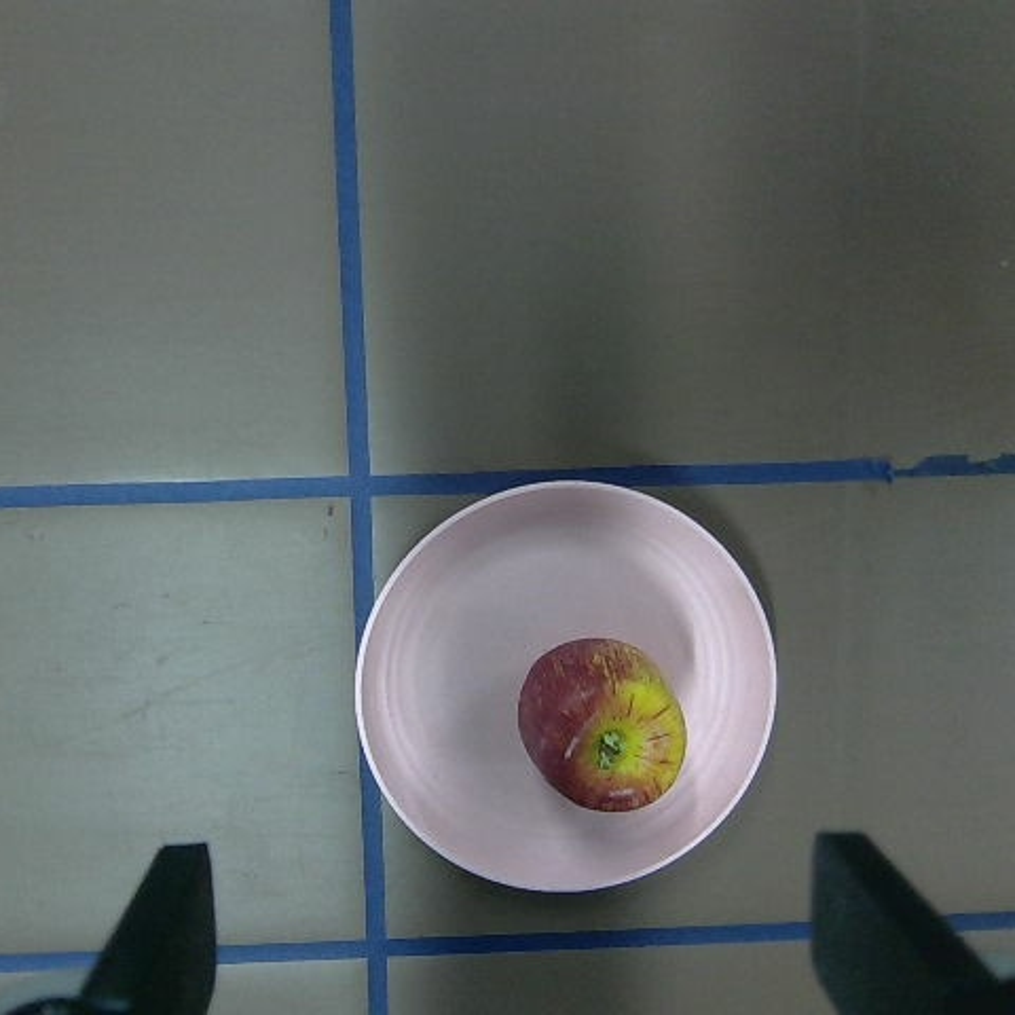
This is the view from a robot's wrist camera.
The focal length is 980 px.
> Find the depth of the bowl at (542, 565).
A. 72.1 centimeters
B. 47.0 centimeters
B.
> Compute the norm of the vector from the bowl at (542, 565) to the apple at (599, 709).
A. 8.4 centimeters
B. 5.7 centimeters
A.
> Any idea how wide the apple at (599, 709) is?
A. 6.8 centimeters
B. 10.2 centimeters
A.
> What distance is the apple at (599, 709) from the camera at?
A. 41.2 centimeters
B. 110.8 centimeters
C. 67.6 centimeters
A.
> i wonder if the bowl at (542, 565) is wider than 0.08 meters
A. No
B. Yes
B.
